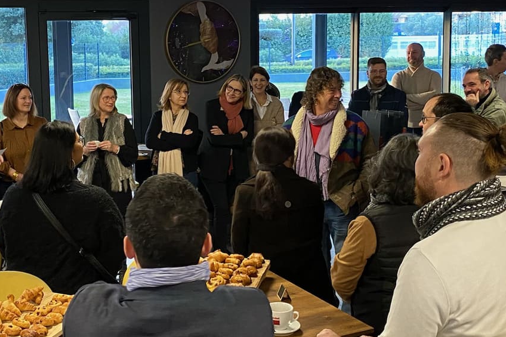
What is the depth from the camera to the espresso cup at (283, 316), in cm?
238.7
